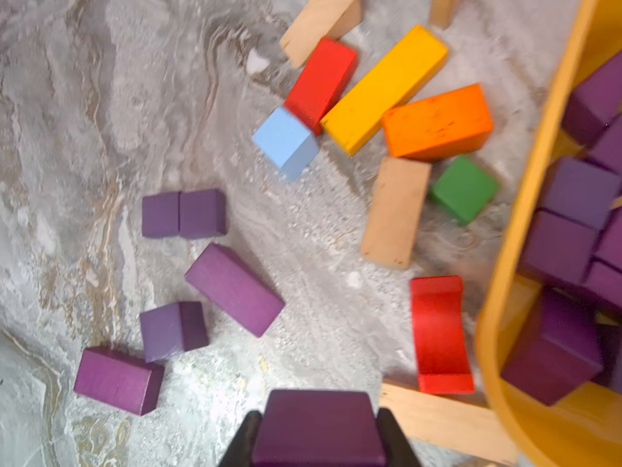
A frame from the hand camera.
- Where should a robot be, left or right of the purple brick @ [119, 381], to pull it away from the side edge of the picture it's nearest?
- Right
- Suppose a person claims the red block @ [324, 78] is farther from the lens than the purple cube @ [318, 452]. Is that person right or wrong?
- Right
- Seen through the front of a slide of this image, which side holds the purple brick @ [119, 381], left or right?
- Left
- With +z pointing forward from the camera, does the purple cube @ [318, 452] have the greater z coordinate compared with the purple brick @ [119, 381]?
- No
